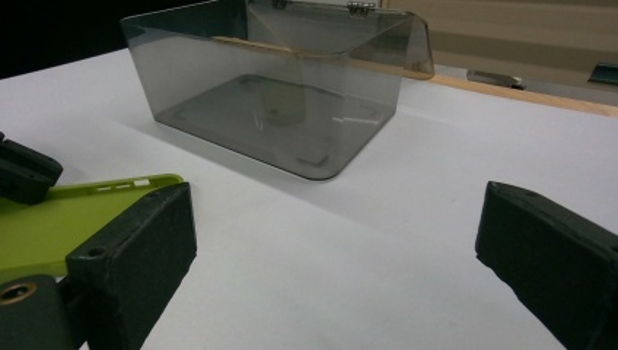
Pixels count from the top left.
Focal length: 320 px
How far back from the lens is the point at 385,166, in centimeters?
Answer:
Roughly 26.6 cm.
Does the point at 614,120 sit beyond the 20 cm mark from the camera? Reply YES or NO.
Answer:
YES.
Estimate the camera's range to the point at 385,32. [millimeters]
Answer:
Roughly 236 mm.
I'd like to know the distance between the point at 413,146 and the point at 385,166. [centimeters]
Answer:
Roughly 4.5 cm.
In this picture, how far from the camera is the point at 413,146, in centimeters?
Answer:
Roughly 29.2 cm.
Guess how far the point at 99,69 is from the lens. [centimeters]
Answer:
Roughly 47.7 cm.
